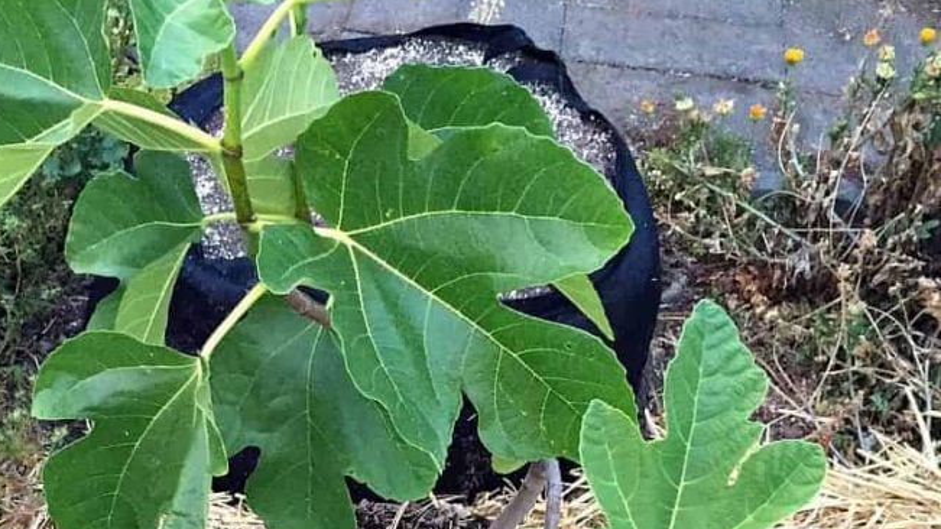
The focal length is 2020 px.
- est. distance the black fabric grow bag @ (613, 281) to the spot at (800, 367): 0.35 m
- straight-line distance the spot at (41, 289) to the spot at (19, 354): 0.07 m
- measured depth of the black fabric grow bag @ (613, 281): 1.62 m
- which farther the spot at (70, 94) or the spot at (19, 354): The spot at (19, 354)
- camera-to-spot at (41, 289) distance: 1.95 m
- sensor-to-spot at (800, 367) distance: 1.90 m
